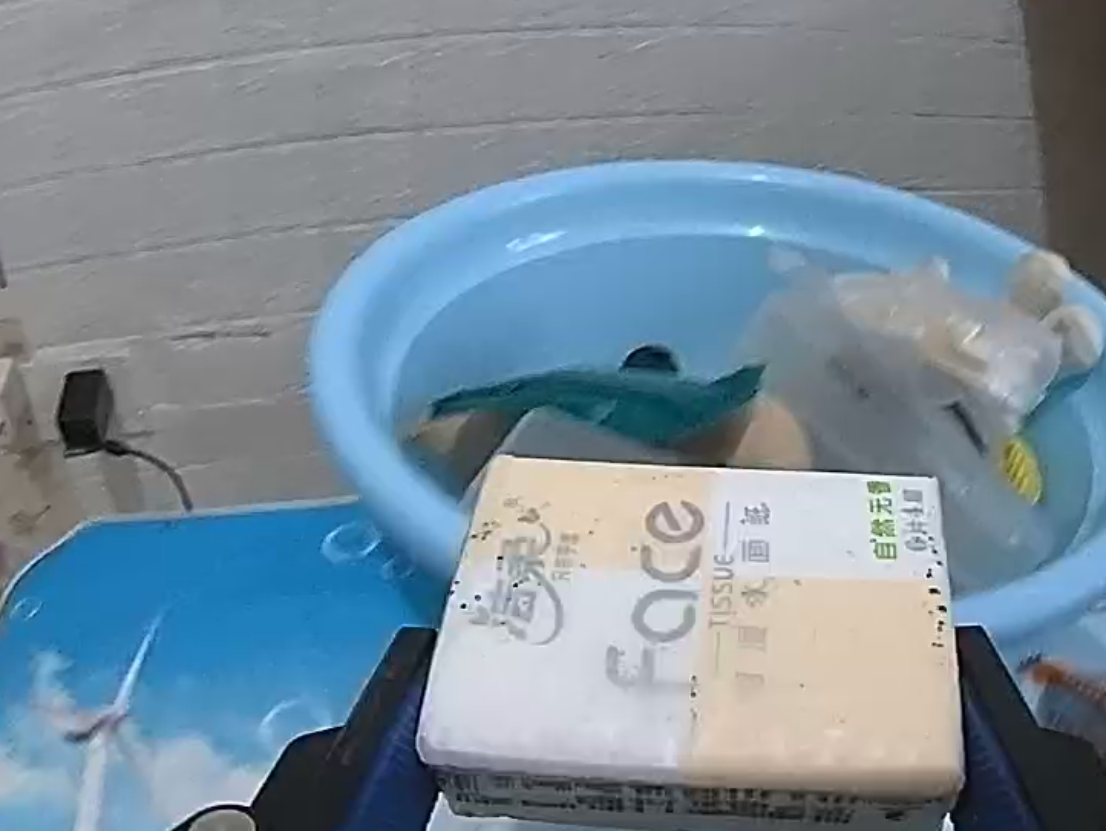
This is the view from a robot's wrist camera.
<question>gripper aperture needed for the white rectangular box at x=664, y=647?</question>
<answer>60 mm</answer>
